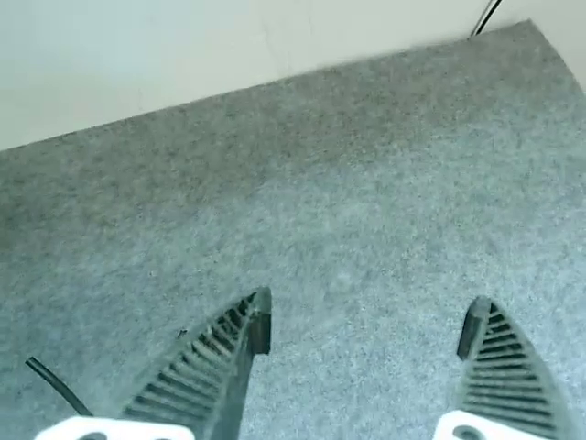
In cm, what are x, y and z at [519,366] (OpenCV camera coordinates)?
(4.7, 3.2, 9.1)

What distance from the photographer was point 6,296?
0.996 ft

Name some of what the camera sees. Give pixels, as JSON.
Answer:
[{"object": "thin black wire", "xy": [55, 386]}]

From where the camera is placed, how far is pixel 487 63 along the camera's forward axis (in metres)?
0.417

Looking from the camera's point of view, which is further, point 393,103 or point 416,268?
point 393,103

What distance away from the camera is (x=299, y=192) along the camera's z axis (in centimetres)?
34.9

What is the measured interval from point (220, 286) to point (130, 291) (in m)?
0.066

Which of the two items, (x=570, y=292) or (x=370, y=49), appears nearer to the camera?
(x=570, y=292)

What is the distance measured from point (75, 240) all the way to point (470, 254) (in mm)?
311

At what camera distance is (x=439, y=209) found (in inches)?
13.66

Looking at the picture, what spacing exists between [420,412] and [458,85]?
0.296 metres

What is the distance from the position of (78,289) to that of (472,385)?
11.79 inches

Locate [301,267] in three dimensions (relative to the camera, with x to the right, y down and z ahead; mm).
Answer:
(-3, 37, 322)

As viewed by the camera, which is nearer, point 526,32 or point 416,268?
point 416,268

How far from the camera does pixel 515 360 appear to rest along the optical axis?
92mm

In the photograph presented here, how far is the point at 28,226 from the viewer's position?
32.7cm

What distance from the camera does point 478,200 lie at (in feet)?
1.153

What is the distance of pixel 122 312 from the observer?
30.2cm
